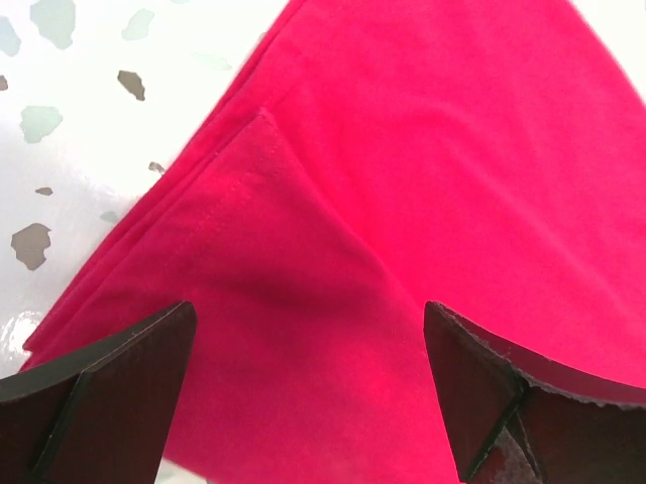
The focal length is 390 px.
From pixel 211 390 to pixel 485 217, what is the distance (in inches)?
6.38

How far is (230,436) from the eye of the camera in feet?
0.55

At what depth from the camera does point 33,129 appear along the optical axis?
14.3 cm

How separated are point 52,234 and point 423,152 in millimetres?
166

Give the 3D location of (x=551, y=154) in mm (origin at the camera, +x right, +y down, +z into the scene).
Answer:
(130, -53, 229)

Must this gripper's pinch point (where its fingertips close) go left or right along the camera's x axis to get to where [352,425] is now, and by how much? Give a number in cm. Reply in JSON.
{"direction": "right", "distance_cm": 1.9}

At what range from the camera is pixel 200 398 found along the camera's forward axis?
0.16 metres

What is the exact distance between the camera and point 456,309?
210mm

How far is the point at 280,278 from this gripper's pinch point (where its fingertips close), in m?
0.03

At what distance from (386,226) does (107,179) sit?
12.3 centimetres

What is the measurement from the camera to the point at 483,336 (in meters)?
0.11

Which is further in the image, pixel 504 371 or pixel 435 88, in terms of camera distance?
pixel 435 88

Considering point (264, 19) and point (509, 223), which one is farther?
point (509, 223)

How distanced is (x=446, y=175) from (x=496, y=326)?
0.292ft

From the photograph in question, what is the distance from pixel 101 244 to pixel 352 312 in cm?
11.0

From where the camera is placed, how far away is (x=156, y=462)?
4.49 inches

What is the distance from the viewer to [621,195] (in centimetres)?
25.0

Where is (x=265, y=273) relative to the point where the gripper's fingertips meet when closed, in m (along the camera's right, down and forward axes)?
(-0.019, -0.012, 0.020)

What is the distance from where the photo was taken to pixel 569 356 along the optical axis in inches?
9.45

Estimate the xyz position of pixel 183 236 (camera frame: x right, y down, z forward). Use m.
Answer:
(-0.058, -0.004, 0.157)

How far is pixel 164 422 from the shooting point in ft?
0.39

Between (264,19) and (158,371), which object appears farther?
(264,19)

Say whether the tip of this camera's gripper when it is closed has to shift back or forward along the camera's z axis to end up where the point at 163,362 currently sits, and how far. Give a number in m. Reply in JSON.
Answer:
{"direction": "back", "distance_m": 0.030}

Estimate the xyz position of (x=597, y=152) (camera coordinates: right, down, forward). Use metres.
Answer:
(0.166, -0.057, 0.241)

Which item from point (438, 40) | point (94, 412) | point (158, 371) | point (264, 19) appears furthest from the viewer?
point (438, 40)

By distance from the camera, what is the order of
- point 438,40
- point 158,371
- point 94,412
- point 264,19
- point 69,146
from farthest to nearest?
point 438,40, point 264,19, point 69,146, point 158,371, point 94,412

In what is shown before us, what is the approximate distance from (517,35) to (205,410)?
0.25 m
